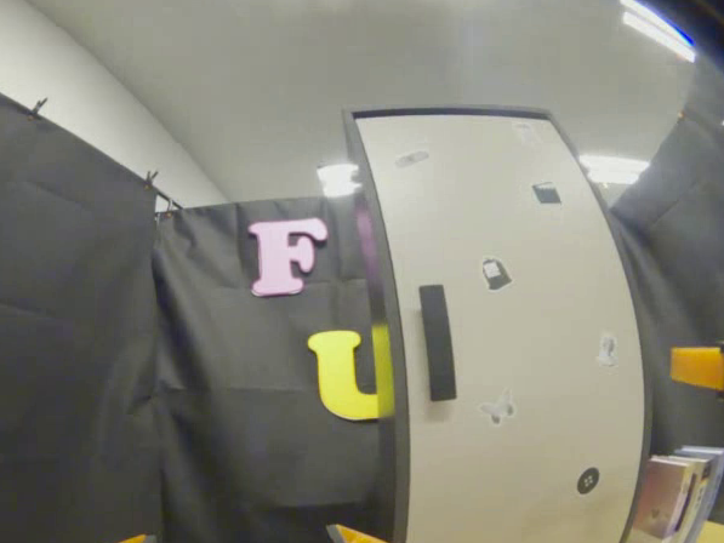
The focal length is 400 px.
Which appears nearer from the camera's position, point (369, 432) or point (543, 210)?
point (543, 210)

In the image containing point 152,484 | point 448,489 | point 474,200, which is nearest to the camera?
point 448,489

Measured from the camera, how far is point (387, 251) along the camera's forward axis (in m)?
0.58

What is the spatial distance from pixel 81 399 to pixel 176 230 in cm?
103.0

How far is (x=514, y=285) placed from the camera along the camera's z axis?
0.54 meters

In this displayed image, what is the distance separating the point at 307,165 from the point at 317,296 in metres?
2.65

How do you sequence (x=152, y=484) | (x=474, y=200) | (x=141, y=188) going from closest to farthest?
1. (x=474, y=200)
2. (x=152, y=484)
3. (x=141, y=188)

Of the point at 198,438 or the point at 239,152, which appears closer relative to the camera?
the point at 198,438

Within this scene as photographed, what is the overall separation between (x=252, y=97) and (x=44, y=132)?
2.18m

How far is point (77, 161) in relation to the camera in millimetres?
1143

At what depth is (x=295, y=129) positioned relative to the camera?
3330 millimetres

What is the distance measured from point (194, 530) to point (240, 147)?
3518 millimetres

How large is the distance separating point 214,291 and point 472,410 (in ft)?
4.27

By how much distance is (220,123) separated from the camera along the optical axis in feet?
10.19

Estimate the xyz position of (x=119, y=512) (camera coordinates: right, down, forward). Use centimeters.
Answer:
(-70.7, 86.1, 81.3)

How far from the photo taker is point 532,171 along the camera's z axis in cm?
60.9

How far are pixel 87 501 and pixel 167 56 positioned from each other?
313.9cm

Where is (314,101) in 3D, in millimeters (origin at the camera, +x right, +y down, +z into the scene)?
(-272, -1638, 3008)

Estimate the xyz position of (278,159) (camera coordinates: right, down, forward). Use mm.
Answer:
(-758, -1293, 3711)

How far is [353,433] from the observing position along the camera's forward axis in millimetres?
1252

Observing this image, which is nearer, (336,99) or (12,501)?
(12,501)

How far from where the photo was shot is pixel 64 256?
0.98 m

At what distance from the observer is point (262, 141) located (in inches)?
135.38
